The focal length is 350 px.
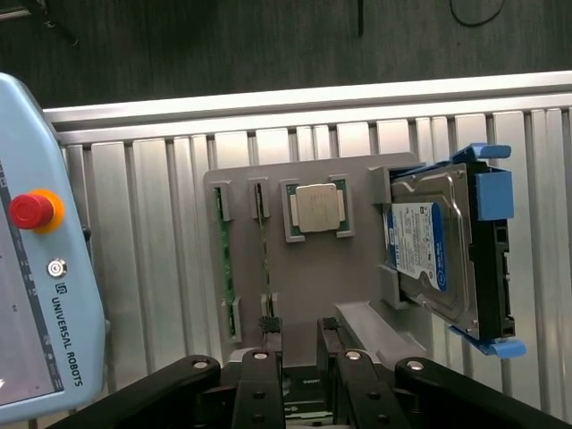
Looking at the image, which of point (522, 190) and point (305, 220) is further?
point (522, 190)

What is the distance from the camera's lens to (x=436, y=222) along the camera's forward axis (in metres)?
0.231

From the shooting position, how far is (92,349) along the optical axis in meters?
0.302

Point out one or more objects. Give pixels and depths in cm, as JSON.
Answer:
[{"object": "silver processor", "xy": [317, 207], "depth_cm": 32.6}, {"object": "fixture", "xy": [357, 269], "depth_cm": 34.3}, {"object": "teach pendant", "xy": [36, 269], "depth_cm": 29.9}, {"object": "ram", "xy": [222, 259], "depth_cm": 31.6}, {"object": "blue-labelled hard drive", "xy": [437, 250], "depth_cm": 23.3}]

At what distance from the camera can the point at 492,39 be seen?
1.233 meters

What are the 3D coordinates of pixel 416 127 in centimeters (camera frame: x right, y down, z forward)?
(13.2, -9.2, 35.4)

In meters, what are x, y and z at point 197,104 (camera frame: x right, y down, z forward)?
(-0.085, -0.112, 0.343)

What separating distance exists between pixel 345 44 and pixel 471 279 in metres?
1.193

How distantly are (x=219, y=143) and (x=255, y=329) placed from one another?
0.602 feet

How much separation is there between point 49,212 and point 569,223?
1.626ft

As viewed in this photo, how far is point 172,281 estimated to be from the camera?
0.347 meters

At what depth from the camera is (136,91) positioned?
1.161m

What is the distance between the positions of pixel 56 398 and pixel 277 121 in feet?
1.047

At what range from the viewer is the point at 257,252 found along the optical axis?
1.109 ft

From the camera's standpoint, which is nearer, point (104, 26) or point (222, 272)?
point (222, 272)

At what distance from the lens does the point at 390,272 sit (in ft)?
1.031

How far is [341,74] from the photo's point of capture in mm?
1200

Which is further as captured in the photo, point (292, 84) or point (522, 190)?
point (292, 84)
